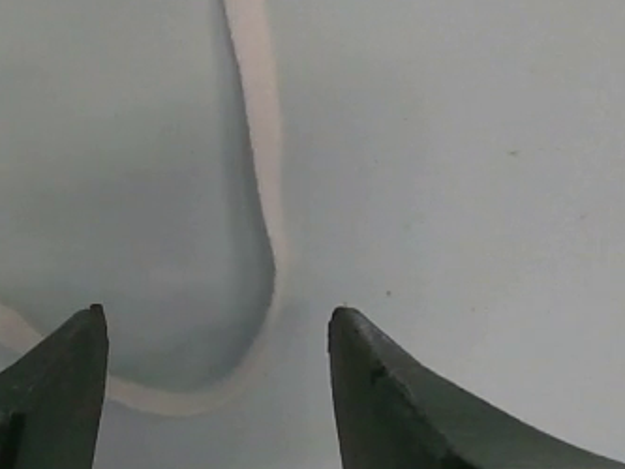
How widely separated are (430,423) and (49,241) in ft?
0.341

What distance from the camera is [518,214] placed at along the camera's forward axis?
0.172 meters

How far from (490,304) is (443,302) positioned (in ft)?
0.037

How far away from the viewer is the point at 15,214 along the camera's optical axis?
15.8cm

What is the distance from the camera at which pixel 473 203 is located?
0.170 metres

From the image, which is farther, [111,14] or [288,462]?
[288,462]

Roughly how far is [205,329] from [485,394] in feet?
0.238

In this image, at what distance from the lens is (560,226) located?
174 mm

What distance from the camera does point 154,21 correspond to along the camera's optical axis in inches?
5.79

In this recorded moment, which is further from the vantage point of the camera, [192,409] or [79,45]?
[192,409]

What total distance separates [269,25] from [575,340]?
4.17 inches

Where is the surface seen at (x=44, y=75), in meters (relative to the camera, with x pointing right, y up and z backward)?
(-0.056, 0.033, -0.148)

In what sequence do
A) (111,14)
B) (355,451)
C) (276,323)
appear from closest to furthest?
(355,451) < (111,14) < (276,323)

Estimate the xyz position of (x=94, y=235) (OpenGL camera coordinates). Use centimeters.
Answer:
(-4.9, 0.0, -16.2)

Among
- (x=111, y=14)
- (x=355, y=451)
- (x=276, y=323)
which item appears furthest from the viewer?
(x=276, y=323)

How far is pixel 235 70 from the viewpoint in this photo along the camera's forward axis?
15.3 cm

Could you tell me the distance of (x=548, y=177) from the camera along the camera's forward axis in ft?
0.556

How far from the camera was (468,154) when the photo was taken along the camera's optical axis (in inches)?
6.51

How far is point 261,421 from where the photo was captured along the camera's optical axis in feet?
0.607

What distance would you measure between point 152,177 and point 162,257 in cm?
1.9

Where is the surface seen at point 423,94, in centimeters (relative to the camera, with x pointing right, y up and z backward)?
(2.3, 3.0, -15.9)

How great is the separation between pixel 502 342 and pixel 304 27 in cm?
9.0
